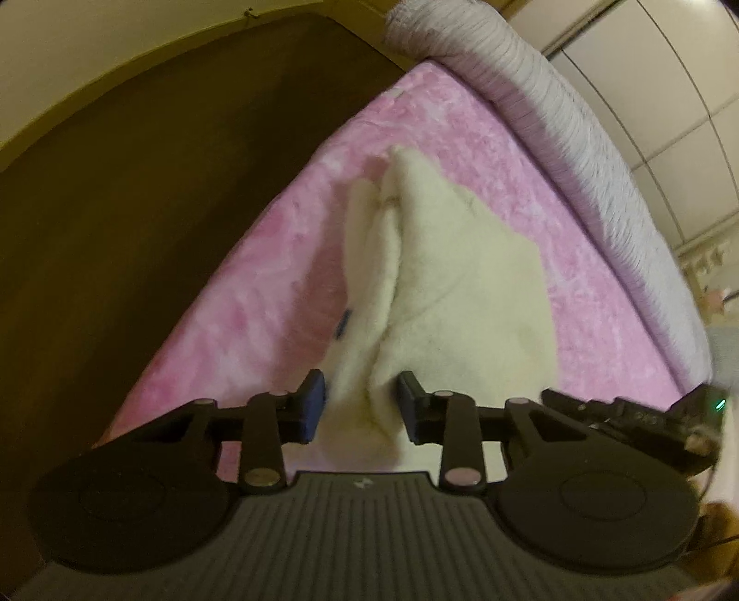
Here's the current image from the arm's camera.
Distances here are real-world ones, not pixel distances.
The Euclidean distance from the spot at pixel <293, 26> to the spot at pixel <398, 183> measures 189 centimeters.
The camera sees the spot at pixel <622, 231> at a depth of 70 centimeters.
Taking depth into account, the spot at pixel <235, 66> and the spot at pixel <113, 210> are 82 centimeters apart.
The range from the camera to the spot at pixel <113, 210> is 73 centimeters.
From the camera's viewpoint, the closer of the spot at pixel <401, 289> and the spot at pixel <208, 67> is the spot at pixel <401, 289>.
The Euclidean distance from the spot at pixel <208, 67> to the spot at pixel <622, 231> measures 152 centimeters.
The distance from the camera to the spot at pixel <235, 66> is 110 centimeters.
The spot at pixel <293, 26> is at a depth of 141 centimeters.
